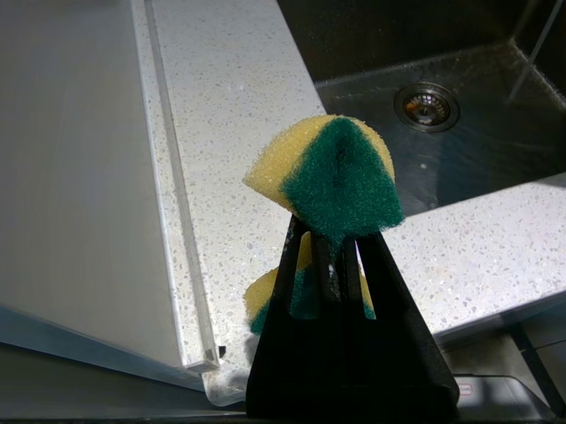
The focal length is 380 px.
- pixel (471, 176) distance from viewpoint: 61.7 centimeters.
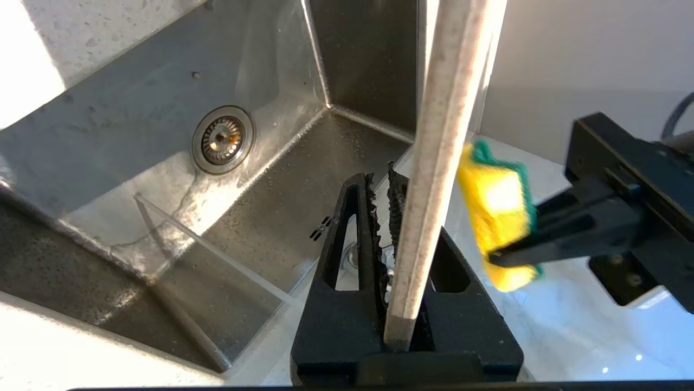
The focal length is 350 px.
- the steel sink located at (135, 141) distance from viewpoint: 44.4 centimeters.
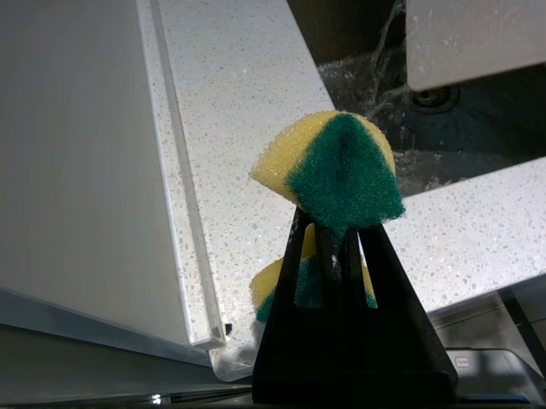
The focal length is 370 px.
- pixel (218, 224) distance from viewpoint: 32.9 centimeters.
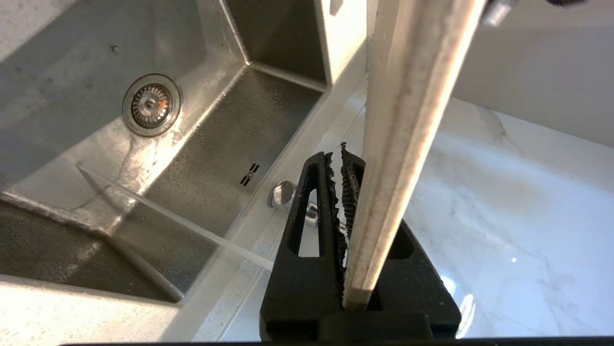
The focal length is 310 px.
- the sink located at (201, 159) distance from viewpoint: 62.3 centimeters.
